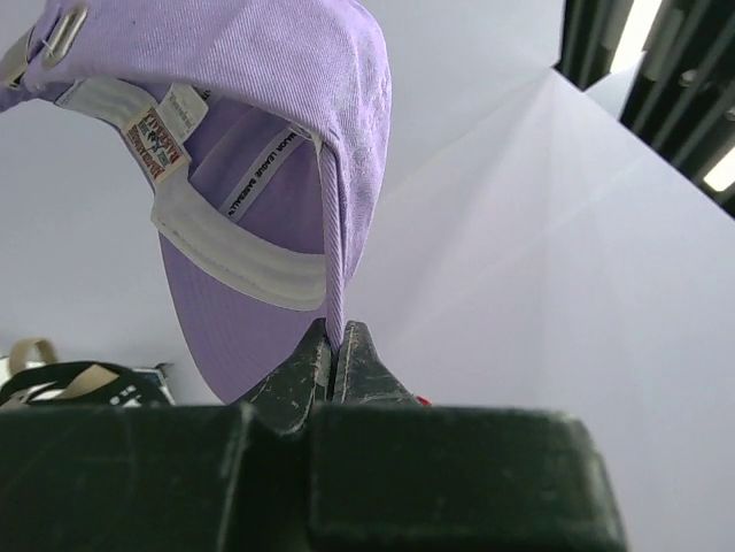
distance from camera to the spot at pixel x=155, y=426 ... 3 cm
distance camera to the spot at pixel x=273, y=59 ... 13 cm
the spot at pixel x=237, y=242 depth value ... 19 cm
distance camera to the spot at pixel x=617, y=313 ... 70 cm
